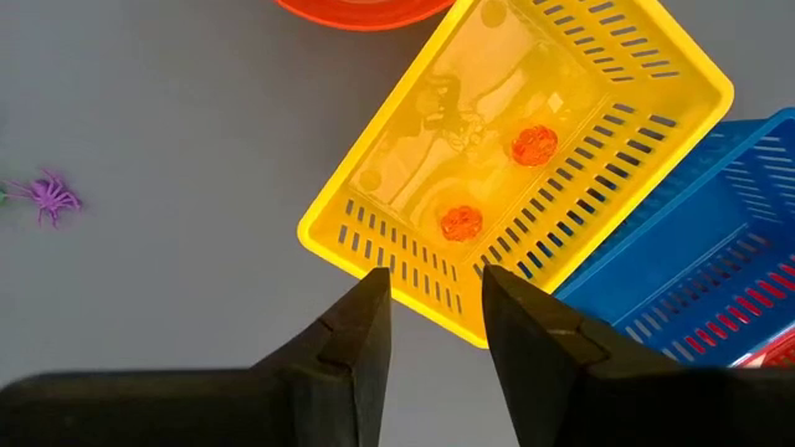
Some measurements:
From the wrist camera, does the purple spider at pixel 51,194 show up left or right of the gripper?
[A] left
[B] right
A
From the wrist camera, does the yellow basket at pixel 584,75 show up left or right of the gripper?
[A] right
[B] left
A
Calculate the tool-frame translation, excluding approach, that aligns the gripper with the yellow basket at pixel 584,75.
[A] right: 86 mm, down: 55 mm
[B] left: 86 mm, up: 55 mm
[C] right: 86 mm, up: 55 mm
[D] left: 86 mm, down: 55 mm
C
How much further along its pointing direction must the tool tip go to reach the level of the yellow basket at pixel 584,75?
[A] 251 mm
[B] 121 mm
B
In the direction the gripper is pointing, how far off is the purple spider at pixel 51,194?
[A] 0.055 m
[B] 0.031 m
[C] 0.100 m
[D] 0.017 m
C
